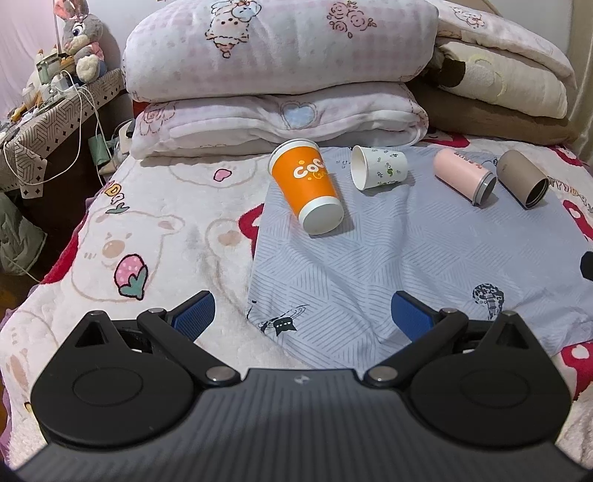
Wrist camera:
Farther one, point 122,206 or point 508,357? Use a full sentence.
Of point 122,206 and point 508,357, the camera is farther from point 122,206.
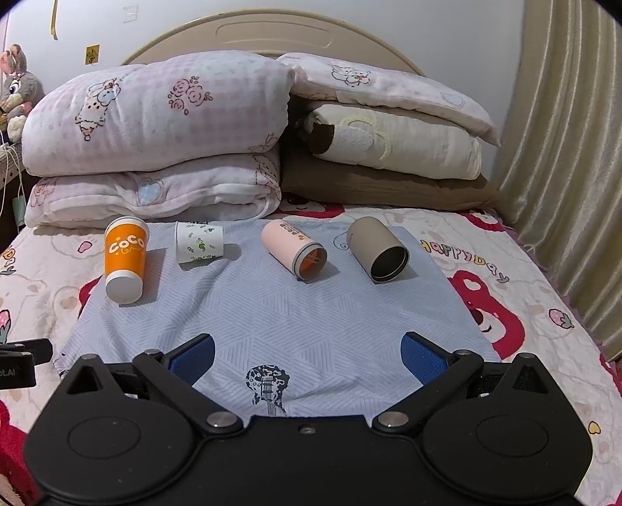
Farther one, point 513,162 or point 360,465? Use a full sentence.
Of point 513,162 and point 360,465, the camera is farther from point 513,162.
